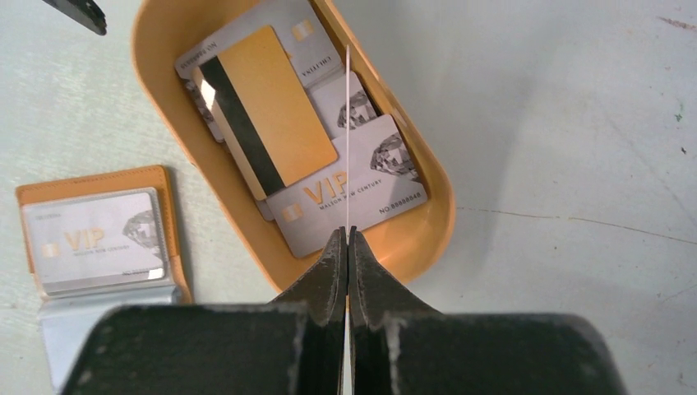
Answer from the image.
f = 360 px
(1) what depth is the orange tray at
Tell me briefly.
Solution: The z-distance from the camera to the orange tray is 20.4 cm.
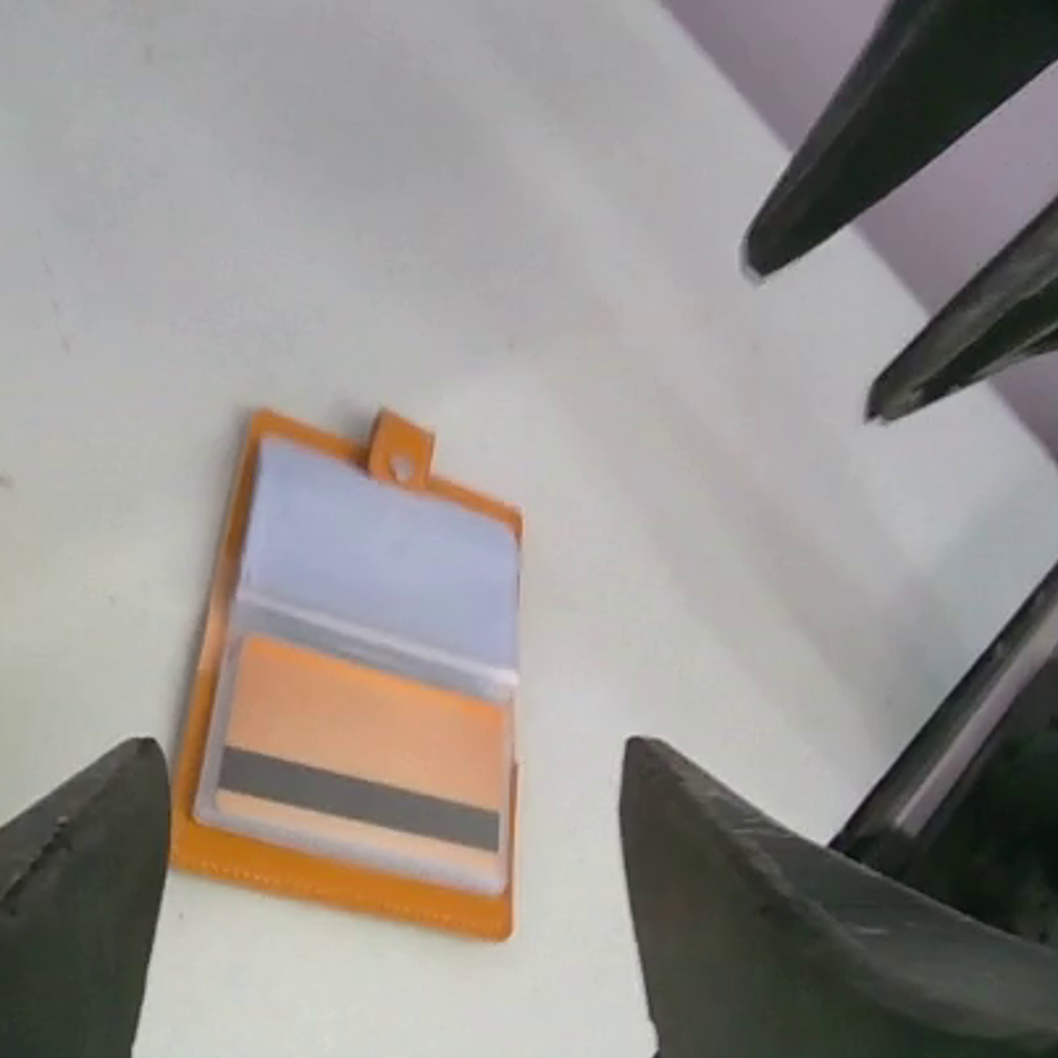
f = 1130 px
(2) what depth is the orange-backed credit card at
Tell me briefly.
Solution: The z-distance from the camera to the orange-backed credit card is 32.3 cm.
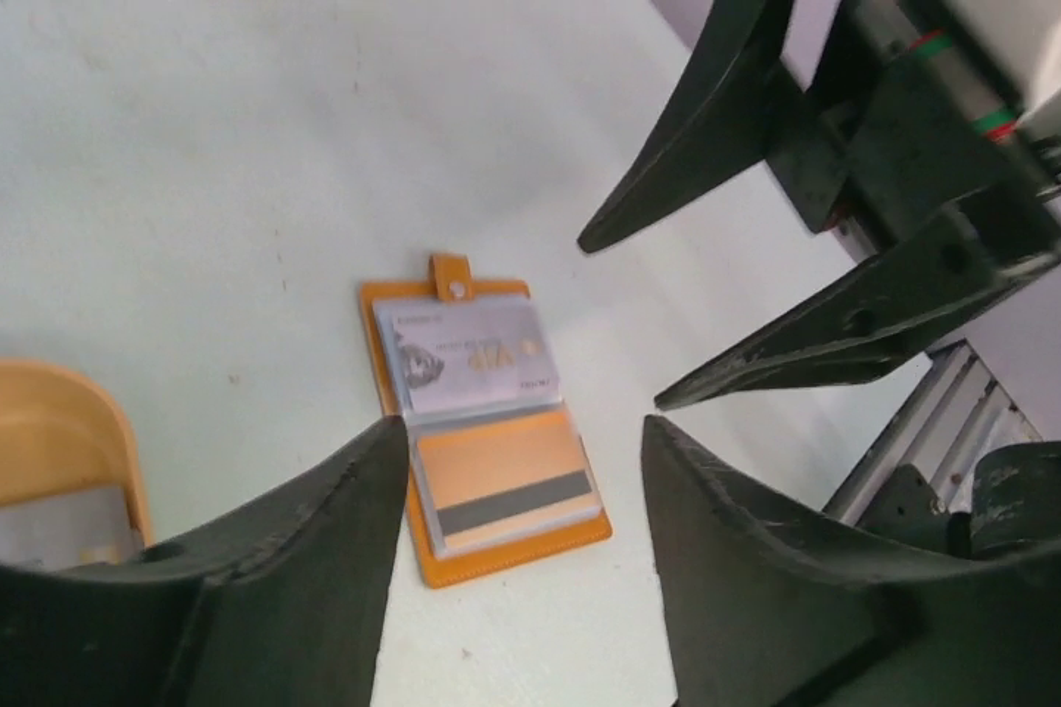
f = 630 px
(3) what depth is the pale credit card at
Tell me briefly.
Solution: The z-distance from the camera to the pale credit card is 33.3 cm.
